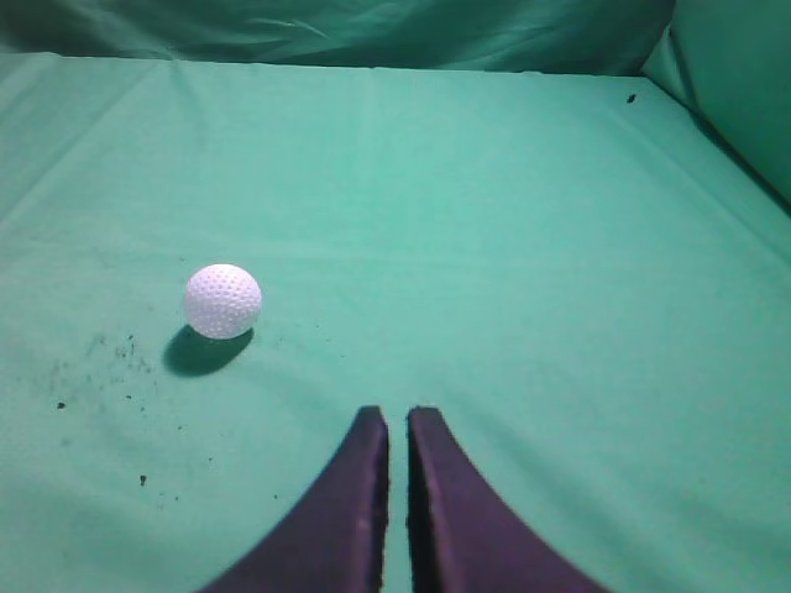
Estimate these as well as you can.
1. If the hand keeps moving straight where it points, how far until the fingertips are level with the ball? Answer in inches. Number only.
7.0
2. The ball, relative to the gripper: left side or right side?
left
